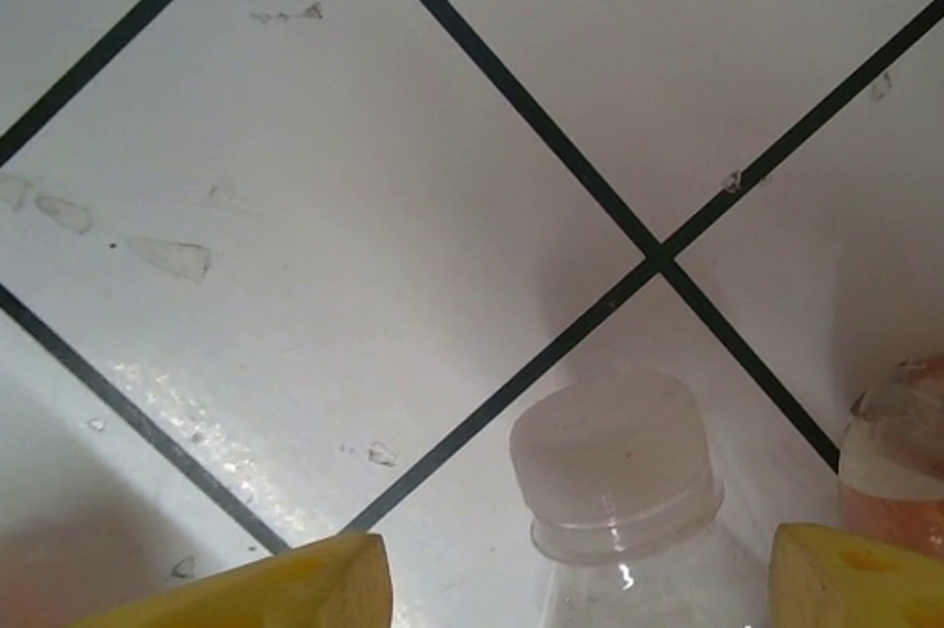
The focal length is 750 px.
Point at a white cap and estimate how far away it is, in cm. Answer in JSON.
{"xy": [610, 454], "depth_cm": 15.8}
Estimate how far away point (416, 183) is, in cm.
14.5
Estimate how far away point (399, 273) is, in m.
0.15
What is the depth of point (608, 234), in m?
0.15
